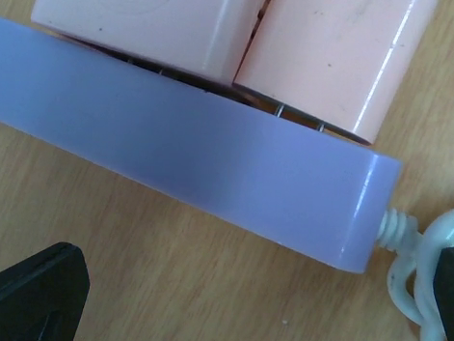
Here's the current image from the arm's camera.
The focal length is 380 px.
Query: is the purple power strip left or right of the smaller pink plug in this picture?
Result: left
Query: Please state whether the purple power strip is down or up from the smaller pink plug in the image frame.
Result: down
